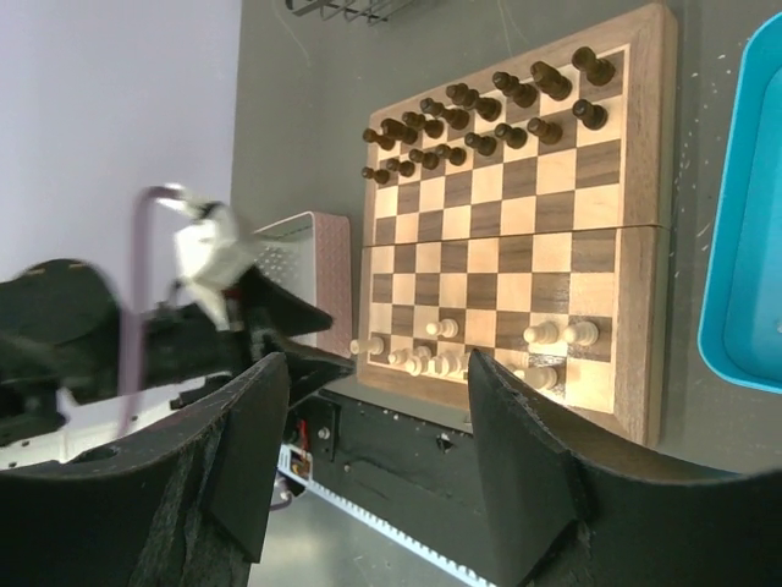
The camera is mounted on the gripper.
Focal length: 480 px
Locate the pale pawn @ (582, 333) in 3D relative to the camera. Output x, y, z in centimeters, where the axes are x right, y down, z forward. (12.4, 2.3, 30.9)
